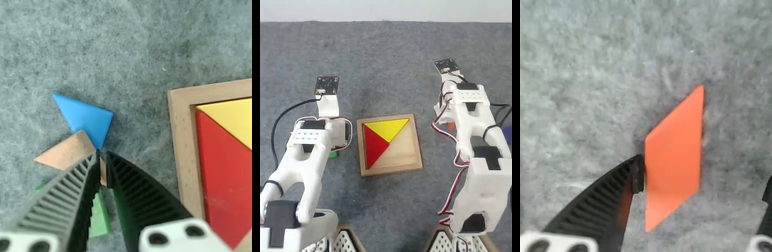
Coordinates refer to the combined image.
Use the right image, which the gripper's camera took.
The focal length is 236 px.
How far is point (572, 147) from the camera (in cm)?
11.6
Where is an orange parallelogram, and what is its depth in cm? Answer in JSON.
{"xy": [676, 157], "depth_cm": 11.1}
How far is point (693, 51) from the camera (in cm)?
10.5
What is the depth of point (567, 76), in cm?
10.7
